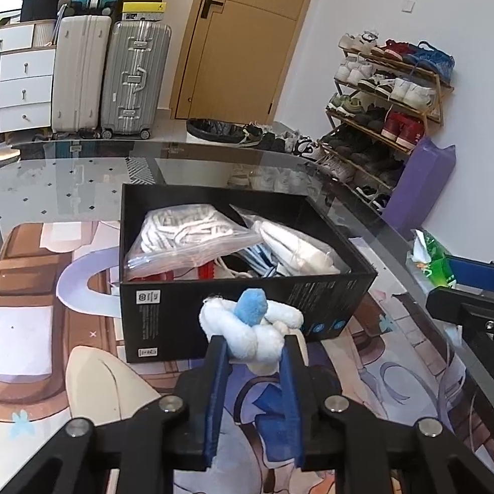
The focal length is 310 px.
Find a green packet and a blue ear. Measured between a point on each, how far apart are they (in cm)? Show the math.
Green packet: pixel (428, 253), depth ≈ 17.7 cm
Blue ear: pixel (252, 306), depth ≈ 12.5 cm
Difference across the image ≈ 11.5 cm
Depth difference = 17.7 − 12.5 = 5.2 cm
Total distance = √(difference across the image² + depth difference²) = √(11.5² + 5.2²) = 12.6 cm
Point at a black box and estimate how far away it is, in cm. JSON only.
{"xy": [160, 312], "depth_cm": 16.6}
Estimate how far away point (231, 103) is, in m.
2.325
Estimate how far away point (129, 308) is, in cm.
15.6
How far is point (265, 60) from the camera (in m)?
2.162
